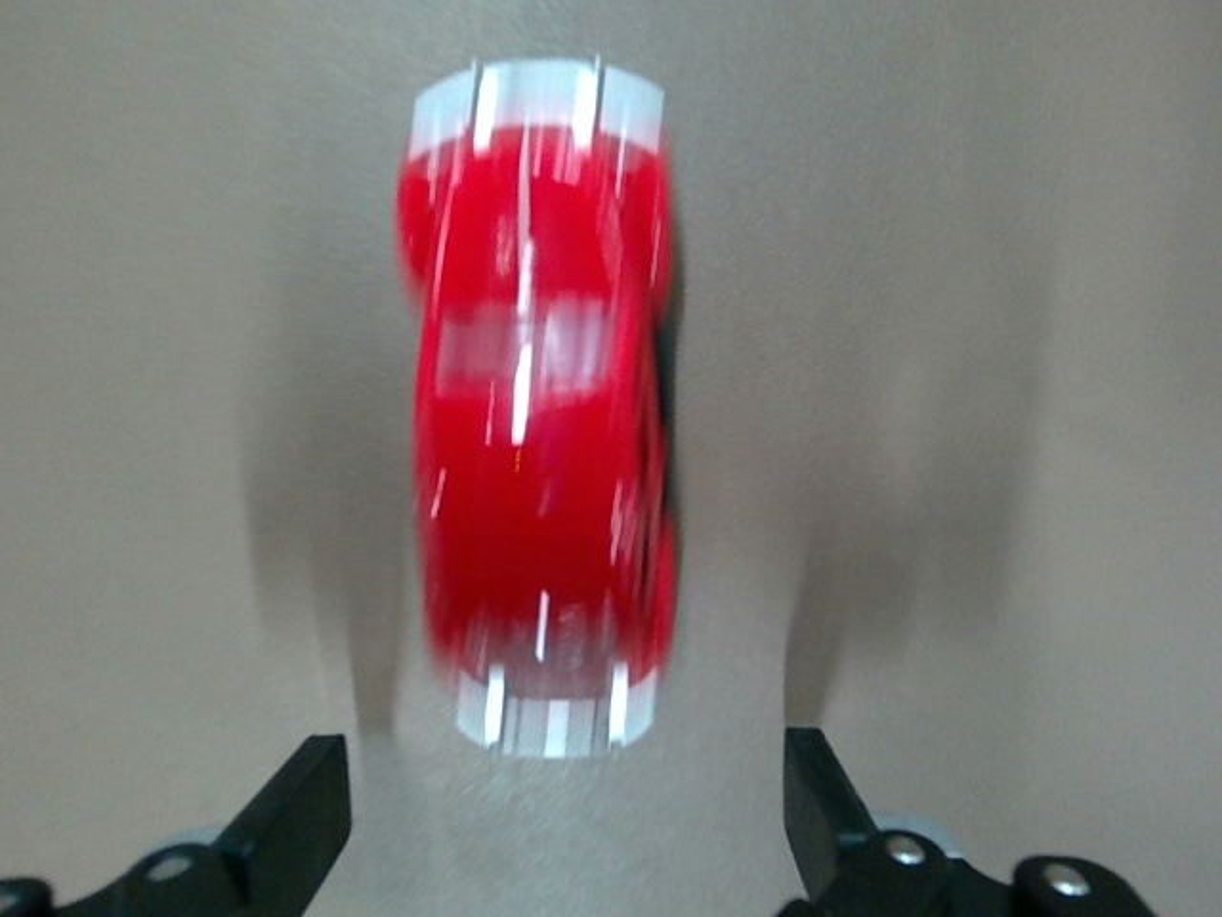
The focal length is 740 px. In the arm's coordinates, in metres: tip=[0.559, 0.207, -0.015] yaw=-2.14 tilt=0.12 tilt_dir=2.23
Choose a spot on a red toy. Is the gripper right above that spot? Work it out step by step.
Red toy: pixel (537, 182)
Going straight down, the gripper lands at: (570, 746)
Error right in the picture: about 0.001 m
Error up in the picture: about 0.113 m
Picture right, in the arm's axes = (cos(yaw), sin(yaw)) = (cos(-2.14), sin(-2.14)) = (-0.539, -0.842)
Picture up, in the arm's axes = (-sin(yaw), cos(yaw)) = (0.842, -0.539)
Move = error right * picture right + error up * picture up = 0.001 * (-0.539, -0.842) + 0.113 * (0.842, -0.539) = (0.095, -0.062) m
Target = tip + move = (0.559, 0.207) + (0.095, -0.062) = (0.654, 0.145) m
Length of the move = sqrt(0.095^2 + (-0.062)^2) = 0.113 m
Lined up (within 0.02 m)? 0.113 >= 0.02, so no
